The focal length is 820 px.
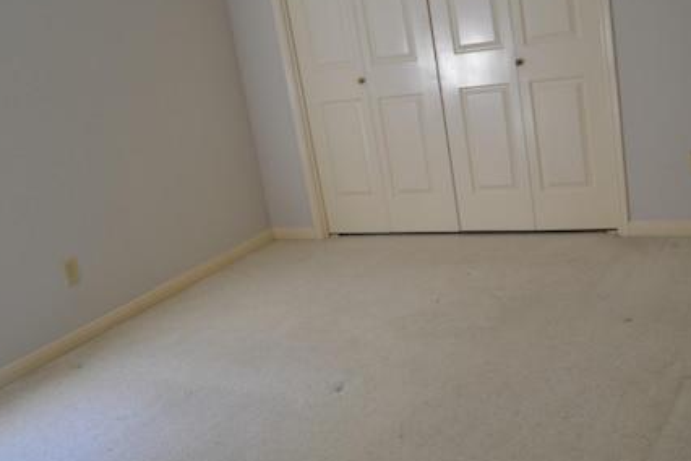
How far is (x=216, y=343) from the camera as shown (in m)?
3.20

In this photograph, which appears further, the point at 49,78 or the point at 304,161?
the point at 304,161

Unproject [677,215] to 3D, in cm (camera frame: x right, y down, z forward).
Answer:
(149, -7, 359)

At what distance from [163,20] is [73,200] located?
109cm

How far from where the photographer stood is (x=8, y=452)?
100 inches

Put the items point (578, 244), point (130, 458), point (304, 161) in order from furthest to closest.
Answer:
point (304, 161), point (578, 244), point (130, 458)

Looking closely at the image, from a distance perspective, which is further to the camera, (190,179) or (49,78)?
(190,179)

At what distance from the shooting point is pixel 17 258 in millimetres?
3210

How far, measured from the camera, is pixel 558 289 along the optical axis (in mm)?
3158

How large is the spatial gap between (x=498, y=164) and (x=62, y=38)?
6.73ft

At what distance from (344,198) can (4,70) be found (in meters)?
1.89

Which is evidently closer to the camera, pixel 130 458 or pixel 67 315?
pixel 130 458

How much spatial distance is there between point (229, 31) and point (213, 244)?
3.84 ft

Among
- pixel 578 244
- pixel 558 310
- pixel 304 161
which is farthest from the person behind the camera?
pixel 304 161

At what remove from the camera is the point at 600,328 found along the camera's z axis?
2713 mm

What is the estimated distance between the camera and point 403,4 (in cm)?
401

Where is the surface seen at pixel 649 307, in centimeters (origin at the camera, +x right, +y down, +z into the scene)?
(107, 27, 283)

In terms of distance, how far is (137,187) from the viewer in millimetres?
3808

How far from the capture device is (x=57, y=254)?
11.1 feet

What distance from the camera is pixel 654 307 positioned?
282 cm

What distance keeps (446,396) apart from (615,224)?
1.76 m

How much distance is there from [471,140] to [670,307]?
152 cm

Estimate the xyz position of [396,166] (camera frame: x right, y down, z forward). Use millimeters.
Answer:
(270, -337, 4297)
